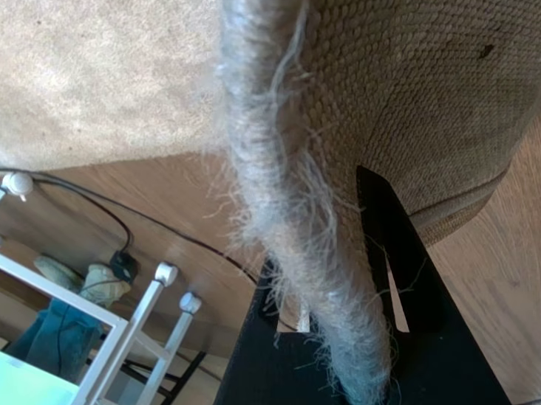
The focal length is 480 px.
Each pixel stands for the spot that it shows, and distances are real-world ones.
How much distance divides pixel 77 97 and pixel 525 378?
81.2 cm

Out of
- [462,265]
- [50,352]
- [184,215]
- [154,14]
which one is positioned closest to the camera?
[154,14]

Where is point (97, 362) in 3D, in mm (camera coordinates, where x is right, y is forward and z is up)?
(-322, 904, -299)

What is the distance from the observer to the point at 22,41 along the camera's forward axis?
52.7 centimetres

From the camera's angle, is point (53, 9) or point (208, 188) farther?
point (208, 188)

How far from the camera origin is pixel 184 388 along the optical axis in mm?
1714

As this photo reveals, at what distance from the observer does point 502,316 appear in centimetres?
64.3

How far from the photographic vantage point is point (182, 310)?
4.067 feet

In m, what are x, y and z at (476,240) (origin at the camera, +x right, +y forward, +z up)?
(0.231, 0.527, -0.043)

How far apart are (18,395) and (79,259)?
35.4 cm

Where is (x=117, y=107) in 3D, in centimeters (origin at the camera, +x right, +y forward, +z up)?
(-17.5, 56.3, 10.9)

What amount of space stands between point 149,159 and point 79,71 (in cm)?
15.1

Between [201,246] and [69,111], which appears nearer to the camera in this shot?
[69,111]

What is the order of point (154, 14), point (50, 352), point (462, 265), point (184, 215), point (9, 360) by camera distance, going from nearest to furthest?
point (154, 14) < point (462, 265) < point (184, 215) < point (9, 360) < point (50, 352)

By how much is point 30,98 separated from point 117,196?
0.746 feet

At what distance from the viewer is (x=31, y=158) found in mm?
798

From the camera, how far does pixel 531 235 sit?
0.48 m

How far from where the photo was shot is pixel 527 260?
516mm

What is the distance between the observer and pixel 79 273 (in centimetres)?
141.8

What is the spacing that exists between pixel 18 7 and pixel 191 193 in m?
0.31

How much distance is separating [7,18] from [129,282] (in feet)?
2.51

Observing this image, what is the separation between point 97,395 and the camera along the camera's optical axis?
0.90 meters

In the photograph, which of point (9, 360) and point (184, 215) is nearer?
point (184, 215)
